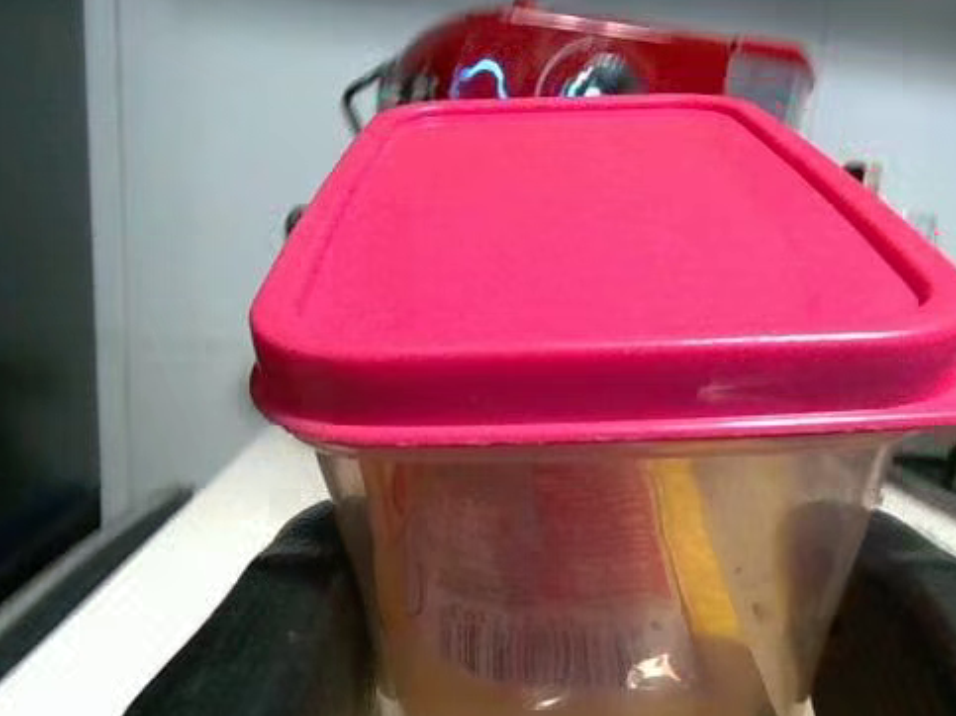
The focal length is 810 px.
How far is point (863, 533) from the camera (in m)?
0.077
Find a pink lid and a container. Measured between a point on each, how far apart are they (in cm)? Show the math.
Pink lid: at (551, 269), depth ~ 7.5 cm
Container: at (604, 353), depth ~ 6.0 cm
Gap across the image ~ 1.0 cm
Depth gap = 7.5 - 6.0 = 1.5 cm
Total distance = sqrt(gap across the image**2 + depth gap**2) = sqrt(1.0**2 + 1.5**2) = 1.8 cm
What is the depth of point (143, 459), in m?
0.670
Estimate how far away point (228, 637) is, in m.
0.066
